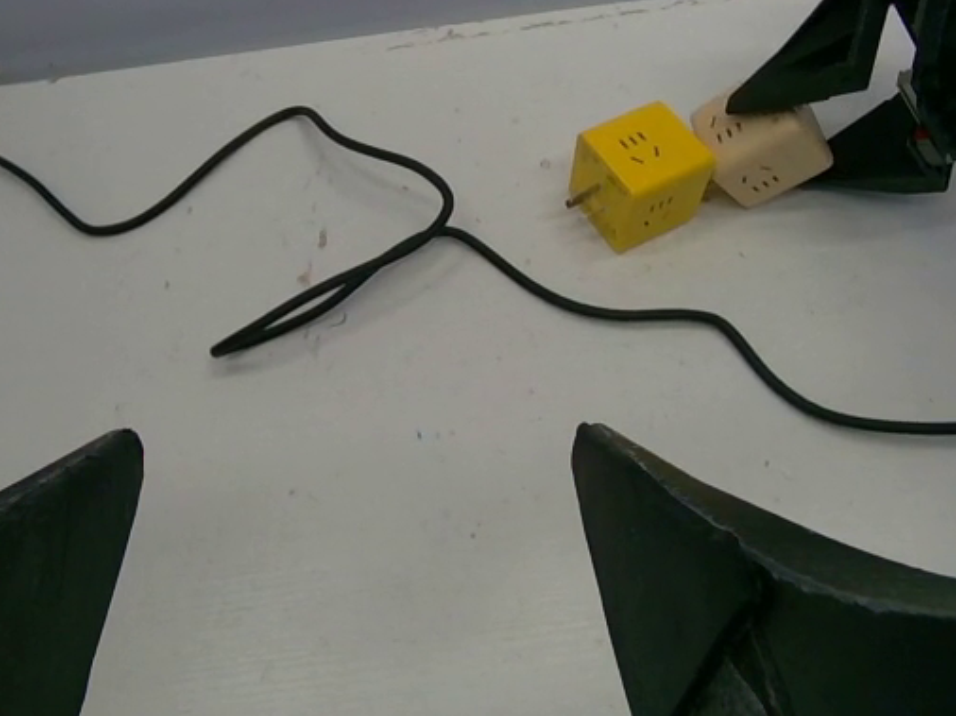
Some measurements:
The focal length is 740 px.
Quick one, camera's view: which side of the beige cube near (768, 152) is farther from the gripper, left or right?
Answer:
right
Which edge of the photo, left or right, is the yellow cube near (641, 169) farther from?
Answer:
left
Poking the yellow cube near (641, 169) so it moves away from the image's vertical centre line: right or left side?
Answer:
left
